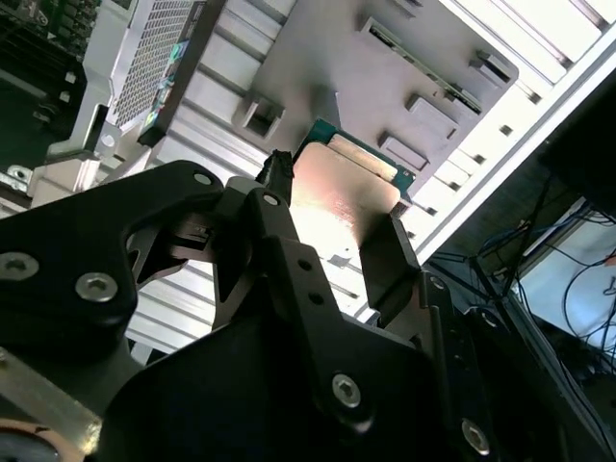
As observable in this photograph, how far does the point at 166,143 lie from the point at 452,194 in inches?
13.07

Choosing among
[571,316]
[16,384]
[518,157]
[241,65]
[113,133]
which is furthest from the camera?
[571,316]

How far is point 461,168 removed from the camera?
0.43 m

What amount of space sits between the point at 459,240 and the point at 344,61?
4.115 ft

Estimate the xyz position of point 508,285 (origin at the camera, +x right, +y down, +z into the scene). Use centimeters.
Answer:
(62.7, 17.8, 117.6)

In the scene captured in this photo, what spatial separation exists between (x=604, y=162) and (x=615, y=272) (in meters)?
0.54

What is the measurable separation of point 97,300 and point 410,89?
1.235 ft

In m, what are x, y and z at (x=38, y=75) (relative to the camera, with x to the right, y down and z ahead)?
(-0.259, -0.147, 0.363)

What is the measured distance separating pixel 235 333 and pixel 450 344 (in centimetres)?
5.2

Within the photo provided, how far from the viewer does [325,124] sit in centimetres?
14.0

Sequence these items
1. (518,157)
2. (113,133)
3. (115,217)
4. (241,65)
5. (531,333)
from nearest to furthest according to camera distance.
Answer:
(115,217)
(113,133)
(241,65)
(518,157)
(531,333)

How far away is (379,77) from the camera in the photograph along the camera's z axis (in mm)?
375

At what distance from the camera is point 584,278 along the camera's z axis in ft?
4.55

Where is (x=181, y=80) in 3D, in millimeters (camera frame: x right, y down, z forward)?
(-121, -142, 366)

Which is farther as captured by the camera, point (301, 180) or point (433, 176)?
point (433, 176)

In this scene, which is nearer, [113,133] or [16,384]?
[16,384]

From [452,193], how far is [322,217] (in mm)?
338

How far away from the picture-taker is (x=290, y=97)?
0.39 metres

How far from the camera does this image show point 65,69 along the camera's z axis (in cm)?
35.8

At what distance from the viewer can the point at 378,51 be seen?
362 mm

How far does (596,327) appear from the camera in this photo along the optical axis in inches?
60.11

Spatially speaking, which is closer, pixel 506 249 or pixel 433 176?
pixel 433 176

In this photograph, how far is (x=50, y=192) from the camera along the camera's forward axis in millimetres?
261
